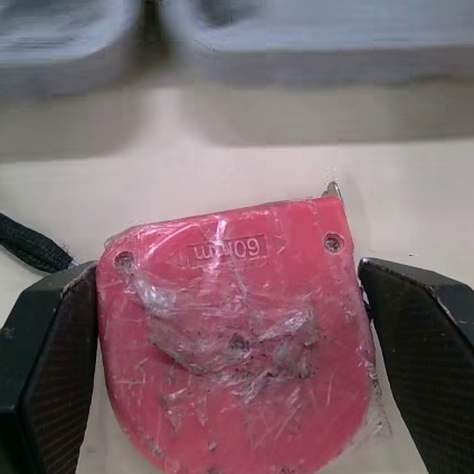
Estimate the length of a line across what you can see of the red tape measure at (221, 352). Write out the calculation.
Actual size ≈ 5.5 cm
Opposite edges: (105, 374), (369, 325)
Apparent size = √((369 − 105)² + (374 − 325)²) = 269 px
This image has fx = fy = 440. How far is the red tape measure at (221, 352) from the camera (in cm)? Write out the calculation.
Distance from the camera = focal length × actual size / apparent size = 440 × 5.5 / 269 = 9.0 cm
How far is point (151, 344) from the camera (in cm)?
8.7
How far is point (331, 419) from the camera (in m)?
0.09
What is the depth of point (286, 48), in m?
0.10
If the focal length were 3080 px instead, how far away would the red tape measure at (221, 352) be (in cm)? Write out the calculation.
Distance from the camera = focal length × actual size / apparent size = 3080 × 5.5 / 269 = 63.0 cm
